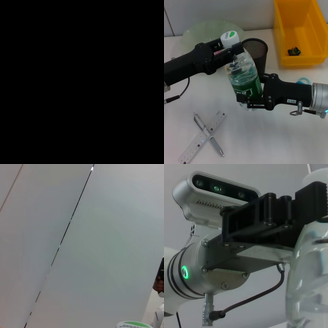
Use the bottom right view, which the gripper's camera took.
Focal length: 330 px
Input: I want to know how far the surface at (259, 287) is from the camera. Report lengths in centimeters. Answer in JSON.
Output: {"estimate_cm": 84.6}
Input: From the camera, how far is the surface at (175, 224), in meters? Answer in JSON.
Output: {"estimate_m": 0.792}
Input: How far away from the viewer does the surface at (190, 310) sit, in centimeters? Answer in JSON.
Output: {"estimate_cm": 80.6}
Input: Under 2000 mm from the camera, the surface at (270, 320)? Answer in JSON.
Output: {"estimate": true}
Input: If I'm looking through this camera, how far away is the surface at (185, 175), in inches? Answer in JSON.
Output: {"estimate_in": 31.3}
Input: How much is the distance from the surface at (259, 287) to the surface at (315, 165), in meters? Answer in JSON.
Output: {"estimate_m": 0.350}
